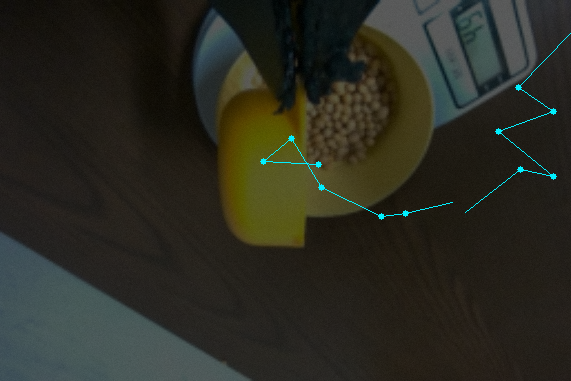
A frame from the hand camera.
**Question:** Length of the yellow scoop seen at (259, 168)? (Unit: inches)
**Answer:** Somewhere around 2.2in.

